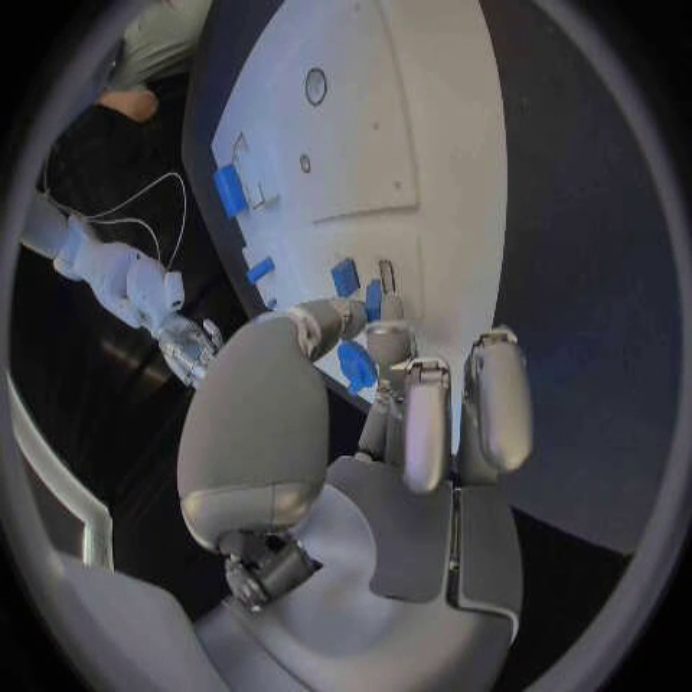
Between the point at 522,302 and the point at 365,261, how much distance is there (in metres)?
0.115

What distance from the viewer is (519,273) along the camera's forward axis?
8.3 centimetres

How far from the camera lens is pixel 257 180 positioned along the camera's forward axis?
0.532 ft

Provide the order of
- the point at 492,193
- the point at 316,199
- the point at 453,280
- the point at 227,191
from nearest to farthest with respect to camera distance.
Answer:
the point at 492,193, the point at 453,280, the point at 316,199, the point at 227,191

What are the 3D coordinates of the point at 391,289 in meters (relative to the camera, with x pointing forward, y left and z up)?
(0.145, -0.032, 0.035)

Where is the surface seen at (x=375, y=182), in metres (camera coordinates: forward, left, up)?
(0.106, -0.016, 0.082)

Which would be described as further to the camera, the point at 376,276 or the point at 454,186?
the point at 376,276

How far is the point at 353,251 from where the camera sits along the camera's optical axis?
154mm

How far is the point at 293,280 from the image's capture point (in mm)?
256

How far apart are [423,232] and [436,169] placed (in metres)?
0.033

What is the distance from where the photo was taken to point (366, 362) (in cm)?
23.3

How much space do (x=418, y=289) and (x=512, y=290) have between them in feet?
0.207

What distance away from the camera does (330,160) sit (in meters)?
0.116

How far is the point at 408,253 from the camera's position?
122mm

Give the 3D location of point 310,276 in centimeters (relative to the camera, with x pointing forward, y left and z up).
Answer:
(22.2, 4.6, 6.6)

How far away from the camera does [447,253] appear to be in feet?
0.353

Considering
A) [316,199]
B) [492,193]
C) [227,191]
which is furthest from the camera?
[227,191]

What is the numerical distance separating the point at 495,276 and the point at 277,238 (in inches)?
9.34

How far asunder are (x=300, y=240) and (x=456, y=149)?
168mm

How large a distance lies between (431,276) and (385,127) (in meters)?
0.081

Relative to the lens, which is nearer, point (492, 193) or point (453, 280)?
point (492, 193)

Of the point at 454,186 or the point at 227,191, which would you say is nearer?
the point at 454,186

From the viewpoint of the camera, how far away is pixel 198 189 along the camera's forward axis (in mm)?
369
